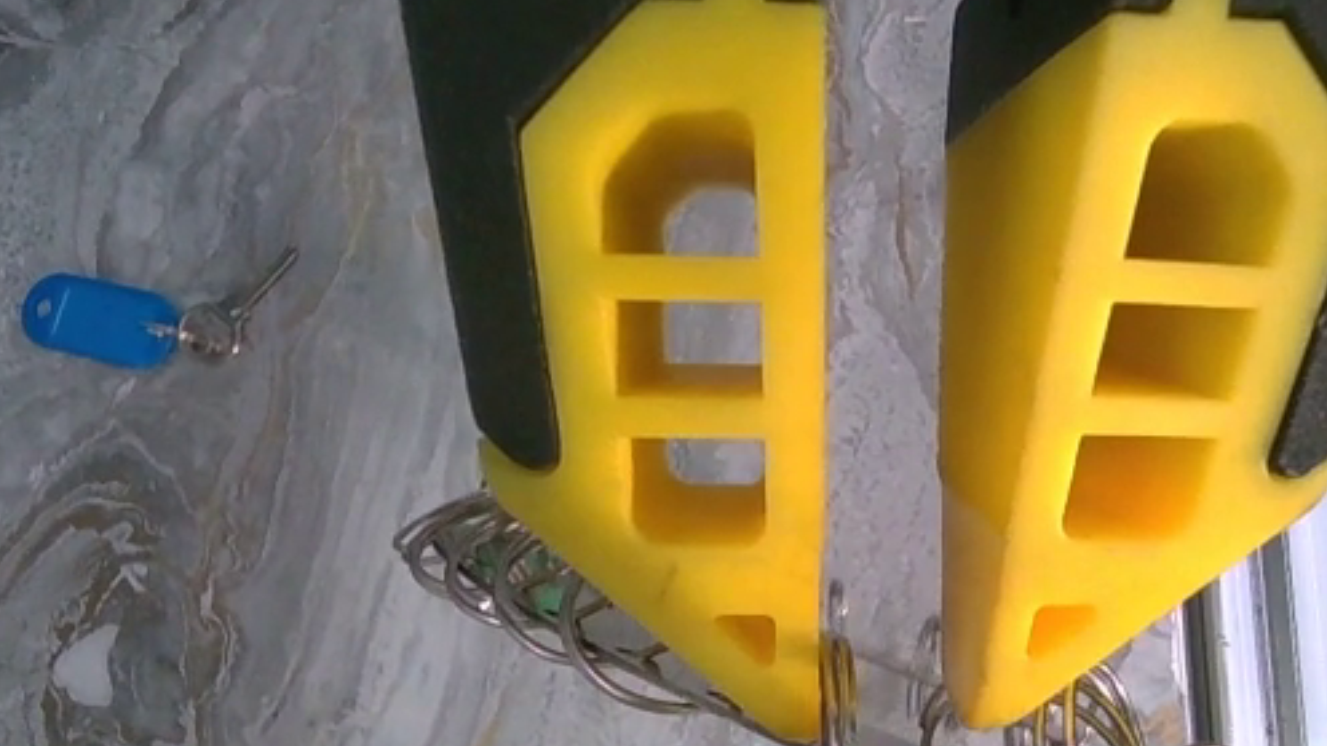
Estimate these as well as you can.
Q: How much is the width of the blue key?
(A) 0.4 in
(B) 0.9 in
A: B
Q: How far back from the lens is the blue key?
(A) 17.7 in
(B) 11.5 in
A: B
